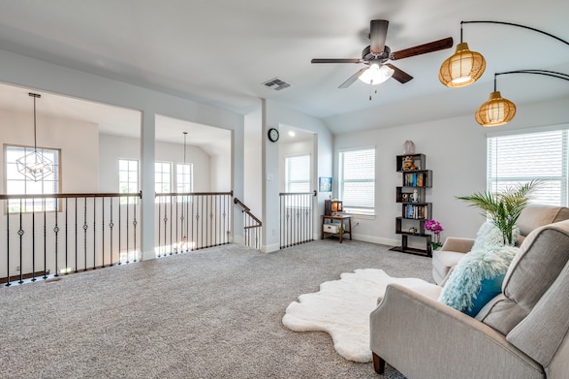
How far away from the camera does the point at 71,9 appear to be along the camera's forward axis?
226cm

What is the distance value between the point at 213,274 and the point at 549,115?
16.9ft

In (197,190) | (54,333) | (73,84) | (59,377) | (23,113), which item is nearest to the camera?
(59,377)

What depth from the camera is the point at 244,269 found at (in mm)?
3522

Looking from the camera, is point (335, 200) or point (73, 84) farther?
point (335, 200)

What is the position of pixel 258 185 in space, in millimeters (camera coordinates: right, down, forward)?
(-746, -110, 7460)

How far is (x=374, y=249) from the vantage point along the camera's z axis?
4.64 metres

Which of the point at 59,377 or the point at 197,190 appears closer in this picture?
the point at 59,377

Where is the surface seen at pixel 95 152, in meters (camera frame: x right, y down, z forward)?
(-4.25, -0.83, 5.91)

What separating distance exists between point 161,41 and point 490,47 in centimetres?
347

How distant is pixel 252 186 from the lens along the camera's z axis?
25.2 ft

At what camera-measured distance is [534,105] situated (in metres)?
3.60

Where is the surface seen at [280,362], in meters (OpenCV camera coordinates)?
(-0.02, 1.13, 1.67)

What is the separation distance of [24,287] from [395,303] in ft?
12.5

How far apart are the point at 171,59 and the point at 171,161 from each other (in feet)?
17.8

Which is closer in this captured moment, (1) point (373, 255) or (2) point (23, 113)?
(1) point (373, 255)

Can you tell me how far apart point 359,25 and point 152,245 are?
4.04 metres

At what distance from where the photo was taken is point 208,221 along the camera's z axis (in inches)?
353

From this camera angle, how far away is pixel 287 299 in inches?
102

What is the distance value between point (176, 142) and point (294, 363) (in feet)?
24.9

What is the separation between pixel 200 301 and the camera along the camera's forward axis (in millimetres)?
2559

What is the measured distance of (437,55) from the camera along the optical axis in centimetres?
281

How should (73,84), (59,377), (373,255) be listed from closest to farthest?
(59,377) → (73,84) → (373,255)
